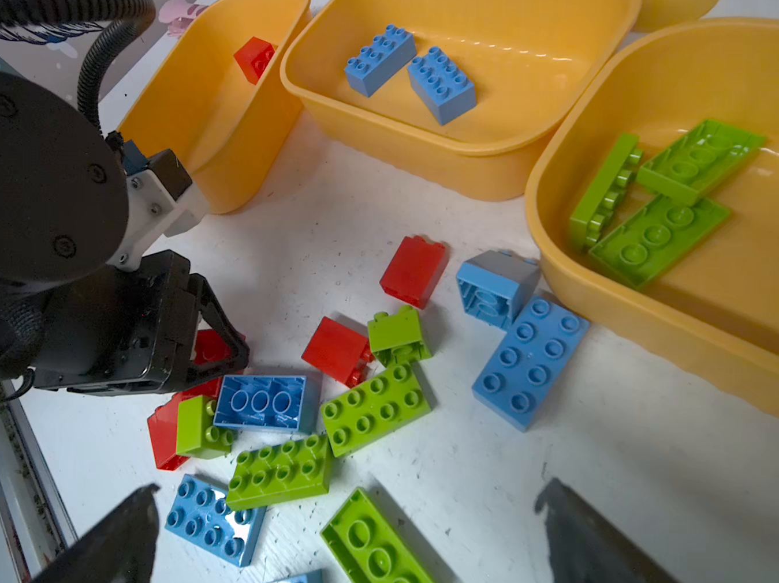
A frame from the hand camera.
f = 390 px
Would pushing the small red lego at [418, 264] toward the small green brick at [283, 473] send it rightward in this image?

no

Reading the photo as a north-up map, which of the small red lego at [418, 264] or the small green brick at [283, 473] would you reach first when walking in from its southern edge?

the small green brick

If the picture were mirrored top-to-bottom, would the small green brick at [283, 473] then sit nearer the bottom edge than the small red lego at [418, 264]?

no

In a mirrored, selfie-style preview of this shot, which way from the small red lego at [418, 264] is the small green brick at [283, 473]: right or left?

right

